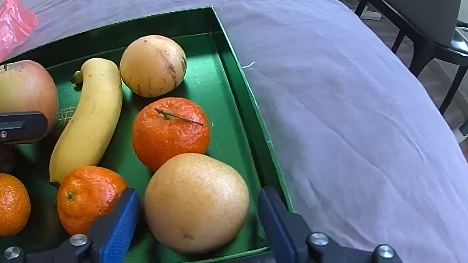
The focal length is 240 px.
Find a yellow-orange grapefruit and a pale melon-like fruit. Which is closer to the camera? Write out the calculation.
Yellow-orange grapefruit: pixel (197, 202), depth ≈ 9.9 cm
Pale melon-like fruit: pixel (153, 65), depth ≈ 16.7 cm
Comparison: 9.9 < 16.7
Closer: yellow-orange grapefruit
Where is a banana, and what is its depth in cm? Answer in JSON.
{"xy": [91, 117], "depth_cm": 15.1}
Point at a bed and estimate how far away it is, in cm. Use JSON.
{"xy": [344, 110], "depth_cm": 16.0}
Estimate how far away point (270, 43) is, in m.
0.215
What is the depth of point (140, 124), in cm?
13.7
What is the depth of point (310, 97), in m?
0.170
